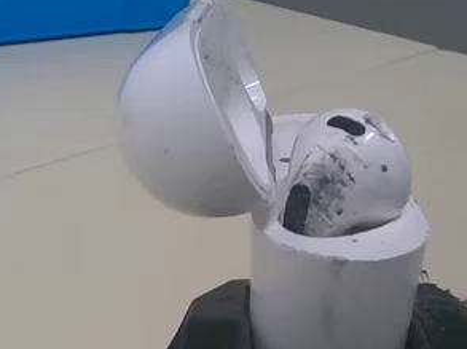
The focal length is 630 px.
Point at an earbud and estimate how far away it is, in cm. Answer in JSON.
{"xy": [349, 176], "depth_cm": 6.7}
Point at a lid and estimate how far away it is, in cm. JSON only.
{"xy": [196, 128], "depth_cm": 6.4}
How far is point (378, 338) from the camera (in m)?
0.071
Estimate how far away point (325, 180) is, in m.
0.067
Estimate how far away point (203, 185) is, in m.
0.067
